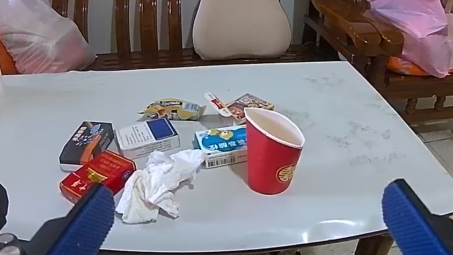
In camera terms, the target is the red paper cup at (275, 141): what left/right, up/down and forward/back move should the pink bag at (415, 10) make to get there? 59.7 centimetres left, 36.1 centimetres down, 77.9 centimetres back
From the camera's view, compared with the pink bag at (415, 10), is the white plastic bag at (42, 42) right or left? Left
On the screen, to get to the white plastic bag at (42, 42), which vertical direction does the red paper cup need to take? Up
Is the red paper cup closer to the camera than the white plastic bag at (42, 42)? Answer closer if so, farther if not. Closer
